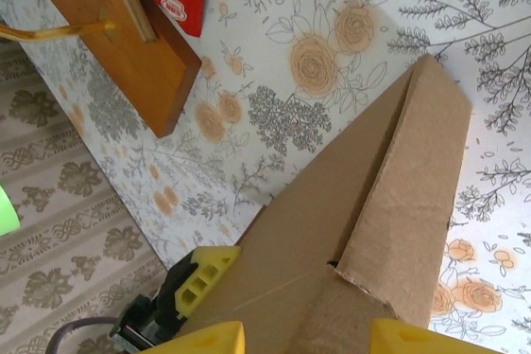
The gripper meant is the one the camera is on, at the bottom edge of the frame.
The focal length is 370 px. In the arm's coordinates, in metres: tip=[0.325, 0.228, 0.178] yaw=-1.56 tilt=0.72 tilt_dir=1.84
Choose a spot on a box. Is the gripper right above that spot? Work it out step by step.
Box: at (395, 216)
Going straight down, the gripper lands at: (370, 269)
Gap right in the image: about -0.007 m (as if seen from straight overhead; perspective puts the point's pixel right of the landing spot)
Gap up in the image: about 0.000 m
Image right, in the arm's axes = (cos(yaw), sin(yaw)) = (cos(-1.56), sin(-1.56)) = (0.011, -1.000)
Image up, in the arm's axes = (-sin(yaw), cos(yaw)) = (1.000, 0.011)
Move = gap right * image right + gap up * image up = -0.007 * (0.011, -1.000) + 0.000 * (1.000, 0.011) = (0.000, 0.007) m
Goal = tip + move = (0.325, 0.228) + (0.000, 0.007) = (0.325, 0.235) m
Distance to move = sqrt(0.000^2 + 0.007^2) = 0.007 m
Lined up (within 0.02 m)? 0.007 < 0.02, so yes
